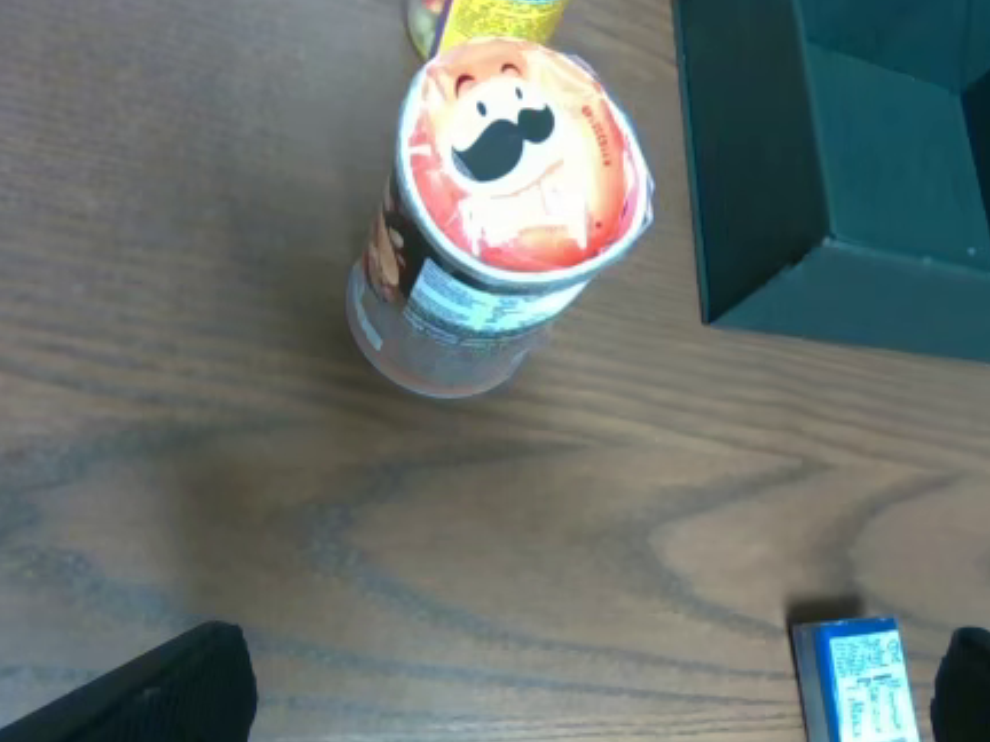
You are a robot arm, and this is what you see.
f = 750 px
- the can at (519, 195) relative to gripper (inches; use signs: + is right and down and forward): -1, -1, +5
